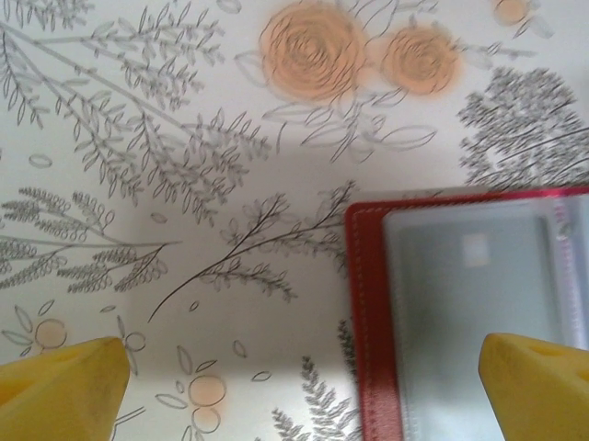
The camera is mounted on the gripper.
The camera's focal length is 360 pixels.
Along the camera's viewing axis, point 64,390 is 0.071 m out.
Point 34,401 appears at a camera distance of 0.063 m.
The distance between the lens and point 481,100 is 0.136 m.
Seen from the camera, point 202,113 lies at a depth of 0.132 m.
